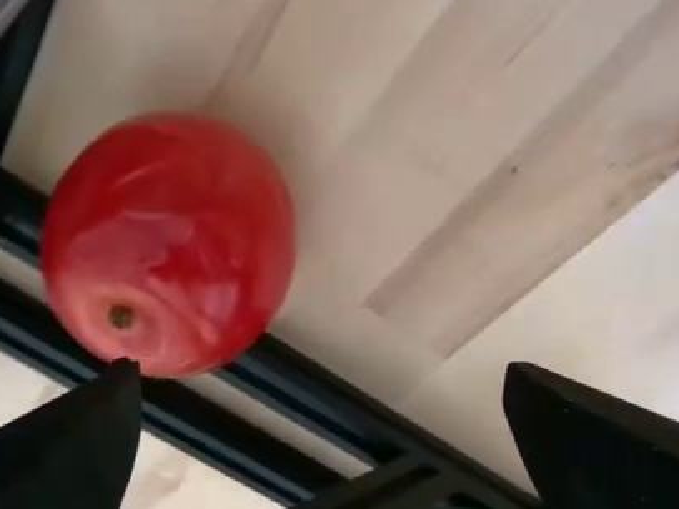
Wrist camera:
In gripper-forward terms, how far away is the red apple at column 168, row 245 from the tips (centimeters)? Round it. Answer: 5
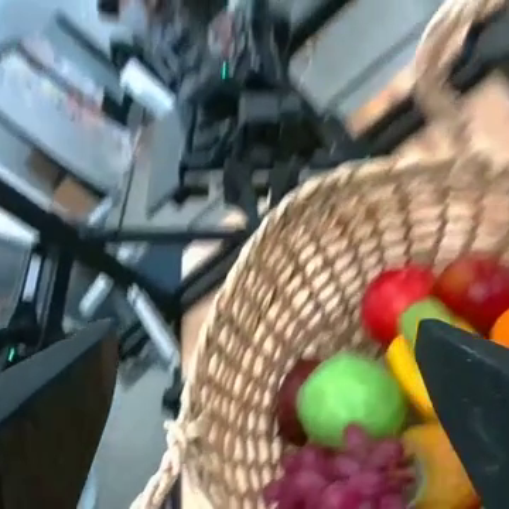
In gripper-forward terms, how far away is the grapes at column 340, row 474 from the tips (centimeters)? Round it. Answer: 13
